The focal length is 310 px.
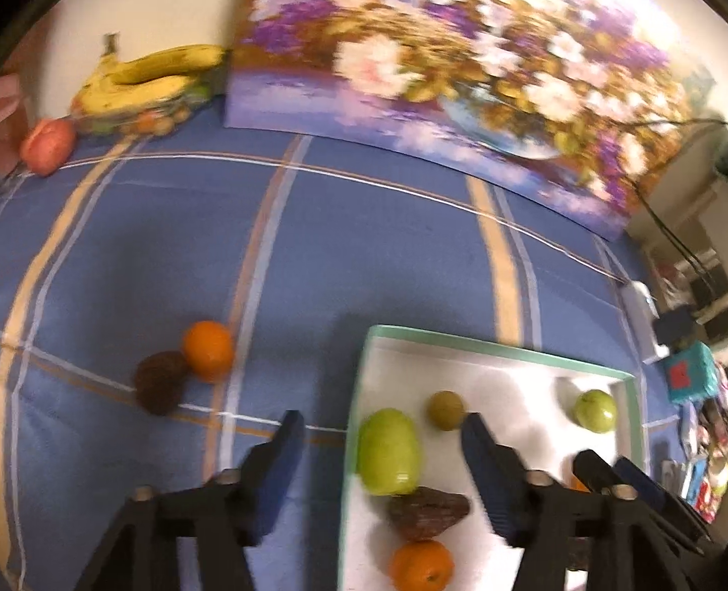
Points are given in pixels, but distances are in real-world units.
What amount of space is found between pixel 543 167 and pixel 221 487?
16.83 inches

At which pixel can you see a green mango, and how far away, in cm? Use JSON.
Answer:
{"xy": [388, 450], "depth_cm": 14.0}

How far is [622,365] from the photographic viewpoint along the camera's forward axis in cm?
26.3

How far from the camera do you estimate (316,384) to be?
0.612ft

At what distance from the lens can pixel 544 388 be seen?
0.730 ft

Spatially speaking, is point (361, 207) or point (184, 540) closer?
point (184, 540)

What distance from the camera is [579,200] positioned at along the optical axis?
1.138 feet

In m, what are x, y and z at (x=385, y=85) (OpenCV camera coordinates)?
(0.019, -0.222, 0.270)

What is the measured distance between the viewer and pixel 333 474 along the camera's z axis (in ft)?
0.53

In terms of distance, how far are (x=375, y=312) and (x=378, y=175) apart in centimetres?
15.5

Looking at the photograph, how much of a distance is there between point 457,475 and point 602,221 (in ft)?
1.42

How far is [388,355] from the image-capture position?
20.3 centimetres

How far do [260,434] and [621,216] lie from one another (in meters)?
0.55

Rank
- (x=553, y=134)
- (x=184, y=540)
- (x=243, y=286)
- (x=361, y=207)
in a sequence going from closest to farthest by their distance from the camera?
(x=184, y=540)
(x=243, y=286)
(x=361, y=207)
(x=553, y=134)

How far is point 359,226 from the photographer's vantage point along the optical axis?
0.833 ft

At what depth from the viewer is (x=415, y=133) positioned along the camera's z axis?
12.24 inches

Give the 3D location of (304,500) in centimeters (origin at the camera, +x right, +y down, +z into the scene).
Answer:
(-3.6, 11.8, 15.0)

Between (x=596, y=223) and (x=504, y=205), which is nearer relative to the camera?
(x=504, y=205)
